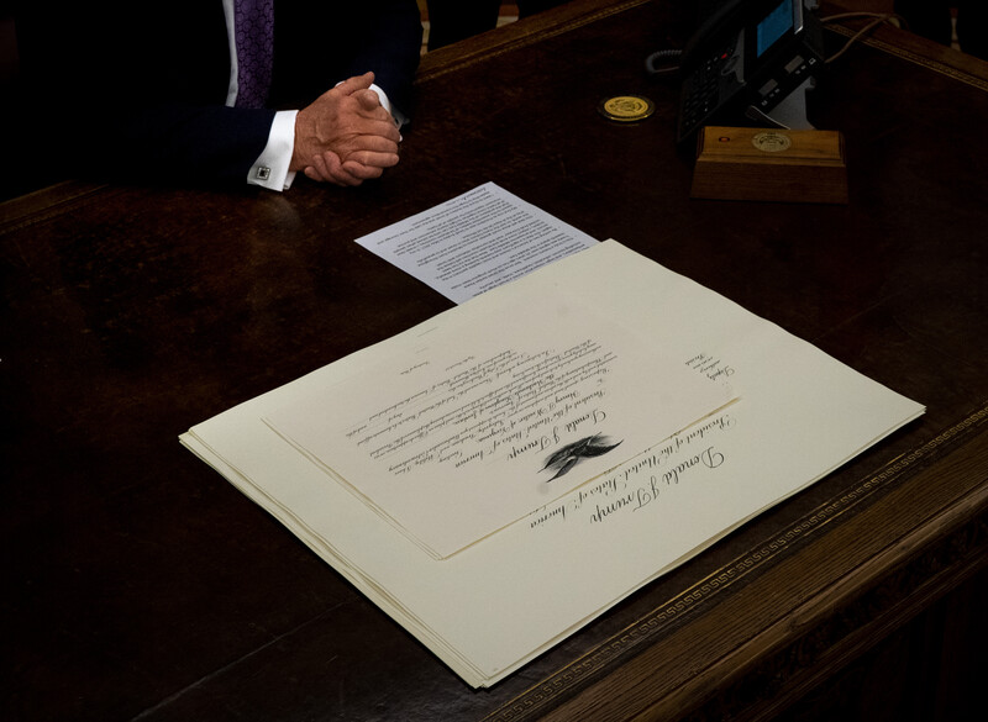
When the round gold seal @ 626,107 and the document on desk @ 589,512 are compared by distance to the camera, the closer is the document on desk.
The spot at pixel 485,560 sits 142 cm from the camera.
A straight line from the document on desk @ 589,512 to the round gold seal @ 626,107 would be 78 cm long.
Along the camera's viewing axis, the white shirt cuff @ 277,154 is 194 cm out.
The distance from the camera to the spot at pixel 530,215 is 186 cm.
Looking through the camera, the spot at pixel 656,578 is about 140 cm away.
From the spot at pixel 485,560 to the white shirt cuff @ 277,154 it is 72 cm.
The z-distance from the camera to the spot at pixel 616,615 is 139 cm.
